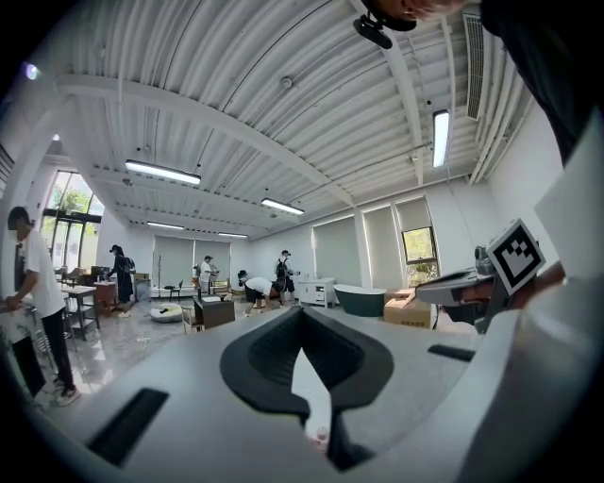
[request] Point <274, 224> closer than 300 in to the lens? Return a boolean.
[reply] true
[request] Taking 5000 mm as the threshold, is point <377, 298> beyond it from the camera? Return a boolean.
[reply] false
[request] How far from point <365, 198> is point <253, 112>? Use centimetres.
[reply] roughly 306.4 cm
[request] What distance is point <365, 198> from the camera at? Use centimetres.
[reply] 335.7 cm, roughly.
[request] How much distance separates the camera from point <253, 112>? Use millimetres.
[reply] The depth is 1231 mm.
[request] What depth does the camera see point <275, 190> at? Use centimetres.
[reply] 297.9 cm or so.
